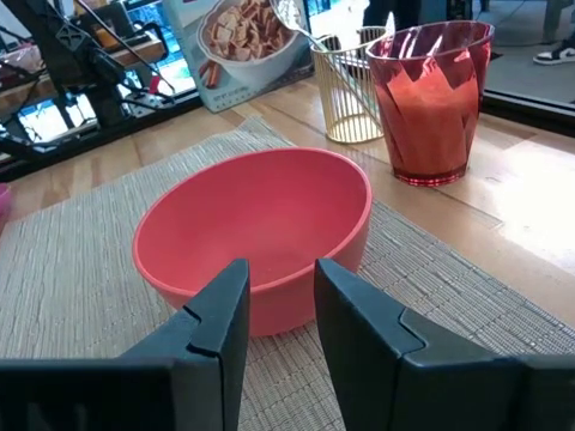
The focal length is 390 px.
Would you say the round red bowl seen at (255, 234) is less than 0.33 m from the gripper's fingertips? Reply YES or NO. YES
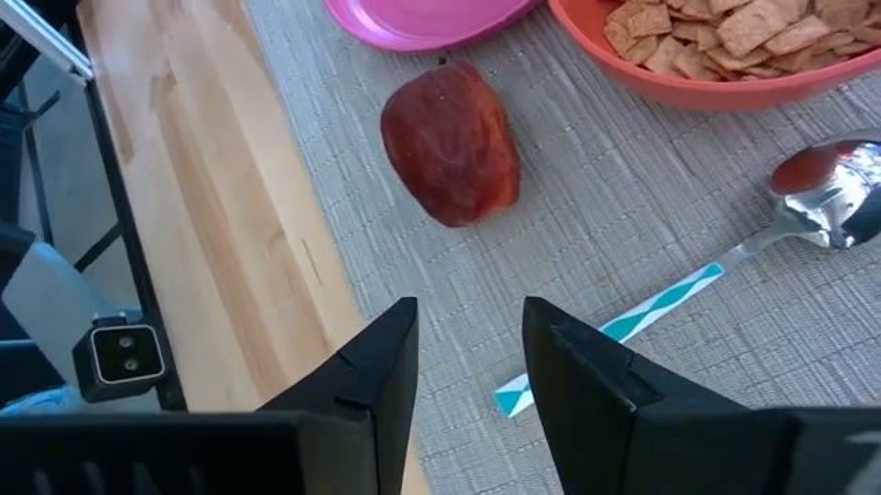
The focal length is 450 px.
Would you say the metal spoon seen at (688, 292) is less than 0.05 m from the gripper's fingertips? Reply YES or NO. NO
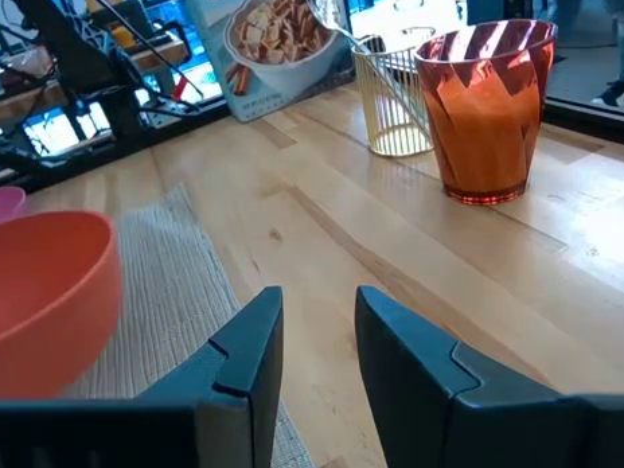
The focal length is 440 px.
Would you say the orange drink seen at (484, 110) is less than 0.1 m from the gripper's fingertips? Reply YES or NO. NO
